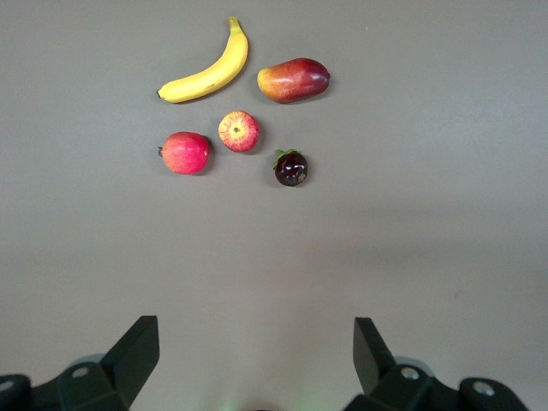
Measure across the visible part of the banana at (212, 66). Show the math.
Physical size: about 16.8 cm
Opposite edges: (177, 103), (245, 34)
Size in the image = sqrt((245 - 177)^2 + (103 - 34)^2) = 97 px
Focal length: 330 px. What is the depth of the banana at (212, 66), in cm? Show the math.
Distance from the camera = focal length * physical size / size in the image = 330 * 16.8 / 97 = 57.2 cm
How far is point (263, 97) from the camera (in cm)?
60.5
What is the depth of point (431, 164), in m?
0.613
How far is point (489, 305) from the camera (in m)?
0.651
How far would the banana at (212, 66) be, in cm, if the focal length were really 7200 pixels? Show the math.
Distance from the camera = focal length * physical size / size in the image = 7200 * 16.8 / 97 = 1247.0 cm
